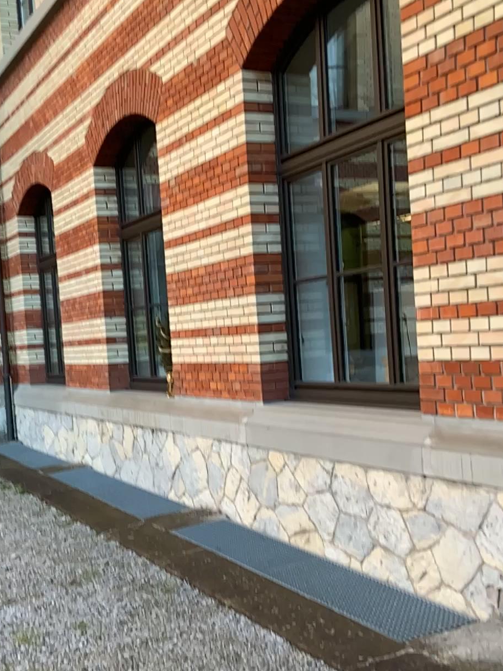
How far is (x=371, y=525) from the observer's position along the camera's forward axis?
501cm

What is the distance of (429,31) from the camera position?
14.7 feet

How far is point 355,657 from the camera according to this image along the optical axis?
3820 millimetres

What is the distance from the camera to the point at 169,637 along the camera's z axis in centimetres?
422

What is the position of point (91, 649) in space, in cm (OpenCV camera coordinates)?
(-76, 150, 408)

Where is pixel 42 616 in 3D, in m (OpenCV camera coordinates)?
(-1.12, 1.51, 4.56)

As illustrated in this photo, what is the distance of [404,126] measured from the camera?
463cm

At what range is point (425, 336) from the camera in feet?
15.5

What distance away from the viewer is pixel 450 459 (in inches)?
177

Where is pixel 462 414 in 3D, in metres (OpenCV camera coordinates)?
(1.07, 0.41, 4.50)

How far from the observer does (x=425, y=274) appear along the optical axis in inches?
183

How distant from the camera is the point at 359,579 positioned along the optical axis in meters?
4.88
